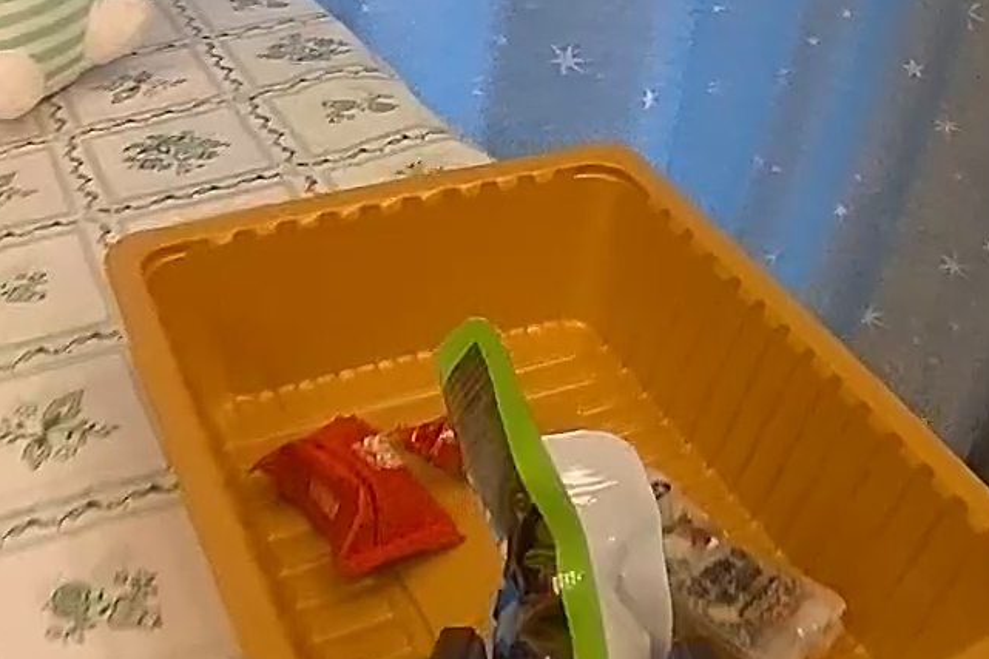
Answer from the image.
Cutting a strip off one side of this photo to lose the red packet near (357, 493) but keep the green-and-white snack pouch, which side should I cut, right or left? left
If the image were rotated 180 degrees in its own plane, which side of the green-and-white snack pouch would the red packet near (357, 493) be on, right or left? right
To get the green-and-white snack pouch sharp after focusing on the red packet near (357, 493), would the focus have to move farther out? no
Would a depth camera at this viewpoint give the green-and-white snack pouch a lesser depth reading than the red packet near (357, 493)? yes
